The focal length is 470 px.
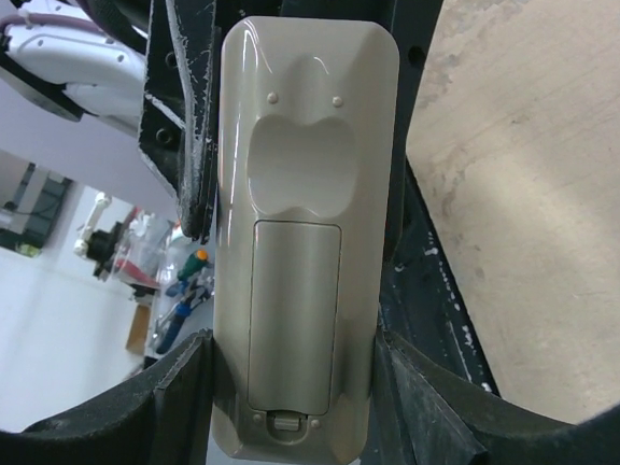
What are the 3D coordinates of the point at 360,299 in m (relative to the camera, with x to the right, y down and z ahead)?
(0.014, 0.019, 0.132)

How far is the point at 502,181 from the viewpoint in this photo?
0.329 m

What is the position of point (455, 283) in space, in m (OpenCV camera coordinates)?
(0.101, 0.036, 0.326)

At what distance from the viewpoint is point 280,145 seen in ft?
0.406

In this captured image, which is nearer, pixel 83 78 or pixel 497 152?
pixel 497 152

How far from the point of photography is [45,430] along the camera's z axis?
4.1 centimetres

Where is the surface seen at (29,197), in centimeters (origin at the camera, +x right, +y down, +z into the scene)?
(-68.1, -8.5, 111.4)

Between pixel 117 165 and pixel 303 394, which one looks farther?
pixel 117 165

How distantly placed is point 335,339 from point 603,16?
1.023 feet

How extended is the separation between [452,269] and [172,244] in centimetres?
62.7

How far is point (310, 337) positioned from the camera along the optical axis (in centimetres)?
13.0

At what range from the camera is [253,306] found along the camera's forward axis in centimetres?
13.0

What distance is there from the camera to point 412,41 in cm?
18.0

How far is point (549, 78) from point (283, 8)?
23.2cm

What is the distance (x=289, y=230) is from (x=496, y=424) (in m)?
0.075

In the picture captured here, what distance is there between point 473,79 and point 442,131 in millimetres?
50

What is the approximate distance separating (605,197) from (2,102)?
2.930ft

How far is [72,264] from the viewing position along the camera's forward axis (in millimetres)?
2755

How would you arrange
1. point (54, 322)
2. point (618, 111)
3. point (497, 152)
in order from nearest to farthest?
point (618, 111) → point (497, 152) → point (54, 322)

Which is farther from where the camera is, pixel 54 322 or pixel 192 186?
pixel 54 322

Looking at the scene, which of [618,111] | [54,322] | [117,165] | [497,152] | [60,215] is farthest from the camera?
[60,215]

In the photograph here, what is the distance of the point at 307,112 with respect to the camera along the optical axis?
0.122 m

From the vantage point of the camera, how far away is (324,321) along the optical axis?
0.426 feet
